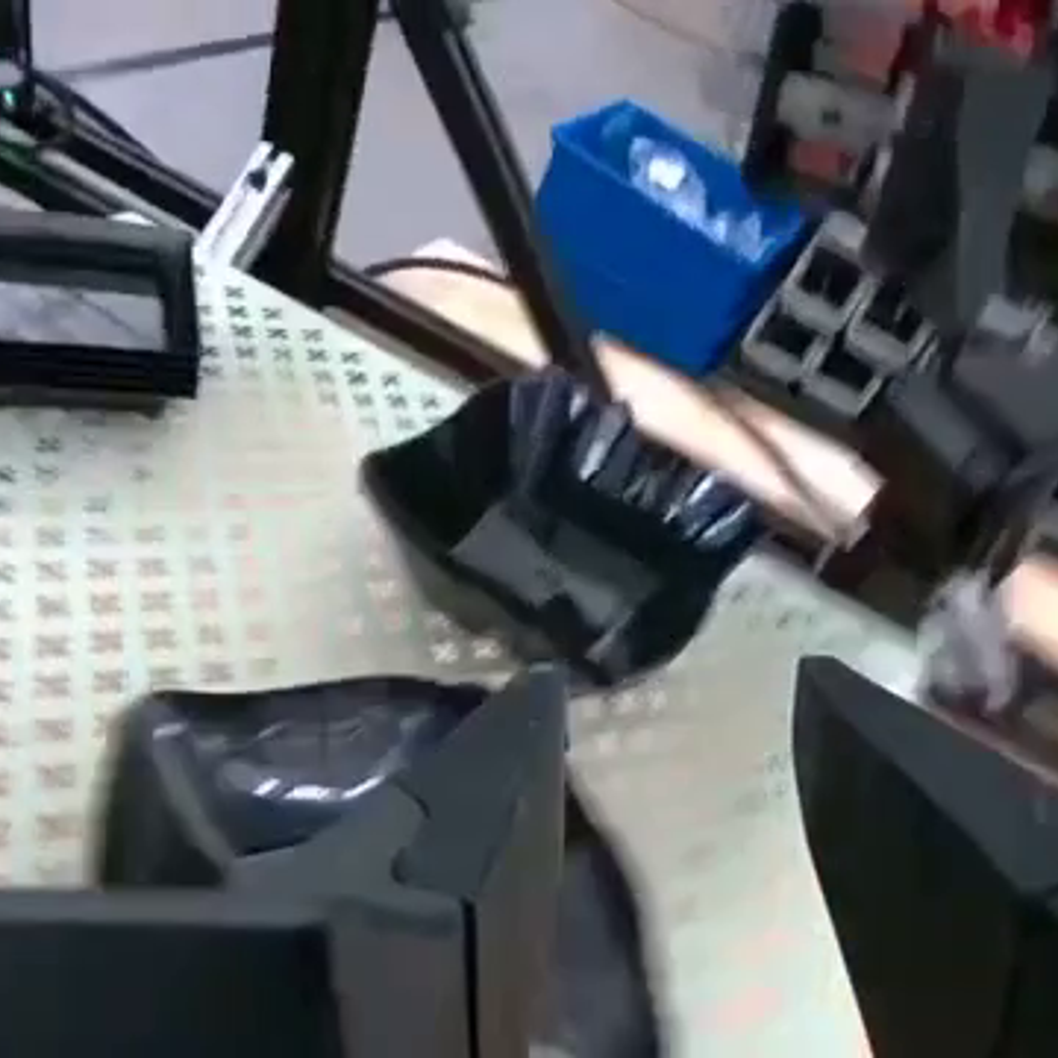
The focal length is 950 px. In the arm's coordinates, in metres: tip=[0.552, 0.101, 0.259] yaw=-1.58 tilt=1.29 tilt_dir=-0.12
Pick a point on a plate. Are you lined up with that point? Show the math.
Plate: at (298, 780)
Where the gripper would land if lowered straight down: below the image
Error right in the image ≈ -0.037 m
Error up in the image ≈ 0.025 m
Image right, in the arm's axes = (cos(yaw), sin(yaw)) = (cos(-1.58), sin(-1.58)) = (-0.009, -1.000)
Image up, in the arm's axes = (-sin(yaw), cos(yaw)) = (1.000, -0.009)
Move = error right × image right + error up × image up = -0.037 × (-0.009, -1.000) + 0.025 × (1.000, -0.009) = (0.025, 0.037) m
New position = tip + move = (0.552, 0.101) + (0.025, 0.037) = (0.577, 0.138) m
Distance to move = √(0.025² + 0.037²) = 0.045 m
Lined up (within 0.02 m)? 0.045 ≥ 0.02, so no
